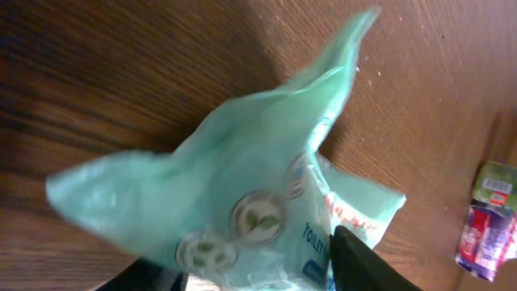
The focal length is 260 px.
gripper to the thin green packet @ (212, 208): go left or go right?
Answer: left
End effector frame, image vertical: up or down toward the thin green packet @ (212, 208)?
Answer: up
